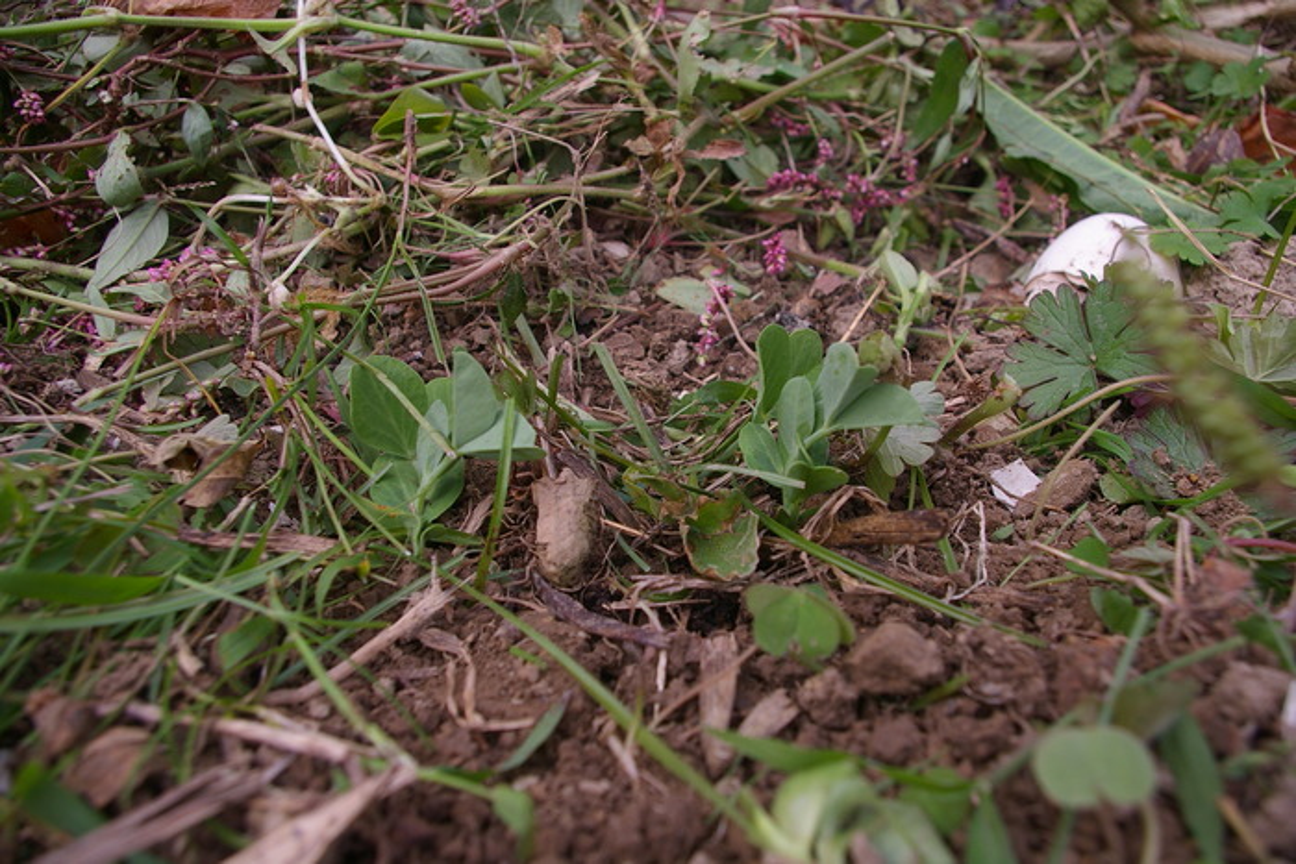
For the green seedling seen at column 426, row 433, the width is 0.040m.
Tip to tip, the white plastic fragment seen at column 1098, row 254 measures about 0.046m.
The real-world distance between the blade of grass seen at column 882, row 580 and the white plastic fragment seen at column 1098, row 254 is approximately 0.153m.
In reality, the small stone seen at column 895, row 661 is 0.021m wide.
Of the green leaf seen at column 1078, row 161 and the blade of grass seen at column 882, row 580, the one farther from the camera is the green leaf.
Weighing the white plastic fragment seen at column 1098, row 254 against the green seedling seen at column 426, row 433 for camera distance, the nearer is the green seedling.
